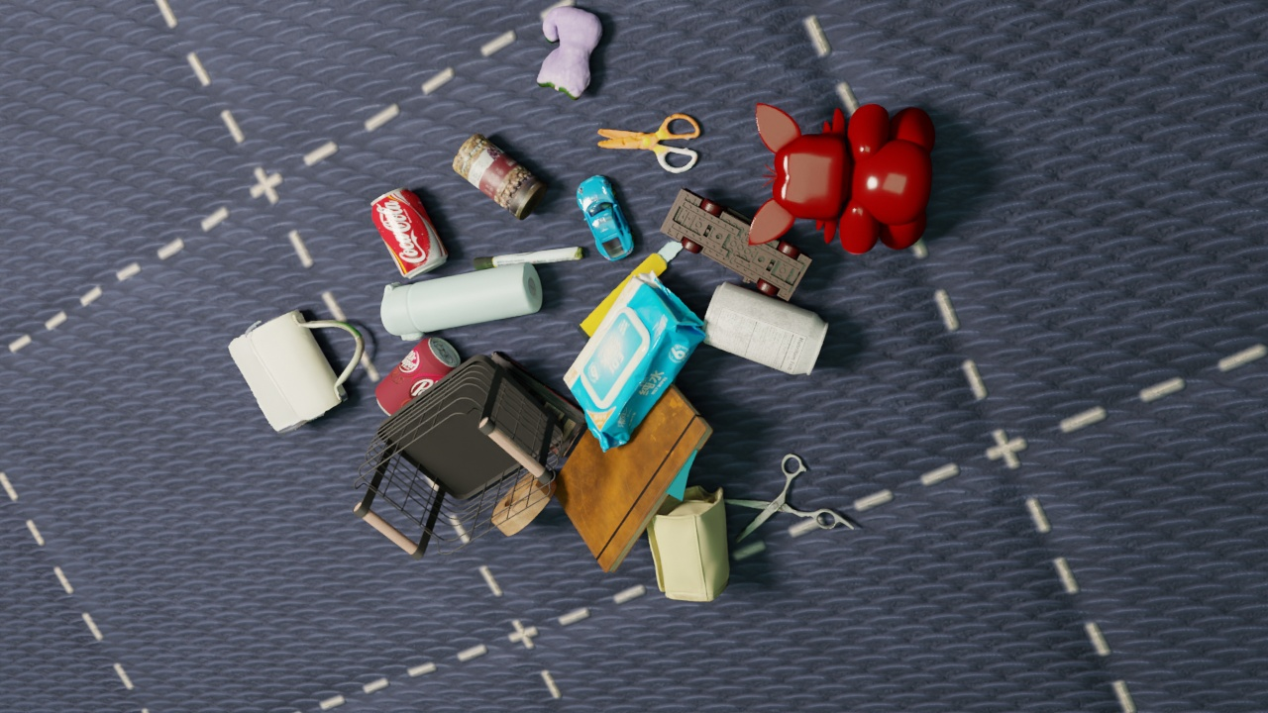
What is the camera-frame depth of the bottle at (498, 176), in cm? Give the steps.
Edges: (460, 147), (536, 204)
Actual span across the line of sight: about 11.7 cm
Apparent span = sqrt((536 - 460)^2 + (204 - 147)^2) = 95 px
Focal length: about 910 px
Distance from the camera = focal length * actual span / apparent span = 910 * 11.7 / 95 = 112.1 cm
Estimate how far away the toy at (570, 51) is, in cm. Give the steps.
Edges: (571, 6), (571, 98)
Actual span across the line of sight: about 10.9 cm
Apparent span = 98 - 6 = 92 px
Distance from the camera = focal length * actual span / apparent span = 910 * 10.9 / 92 = 107.8 cm
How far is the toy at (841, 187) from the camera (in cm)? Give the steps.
Edges: (758, 133), (934, 133)
Actual span across the line of sight: about 19.3 cm
Apparent span = 934 - 758 = 176 px
Distance from the camera = focal length * actual span / apparent span = 910 * 19.3 / 176 = 99.8 cm
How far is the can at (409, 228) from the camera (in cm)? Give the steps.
Edges: (387, 192), (428, 271)
Actual span across the line of sight: about 11.3 cm
Apparent span = sqrt((428 - 387)^2 + (271 - 192)^2) = 89 px
Distance from the camera = focal length * actual span / apparent span = 910 * 11.3 / 89 = 115.5 cm
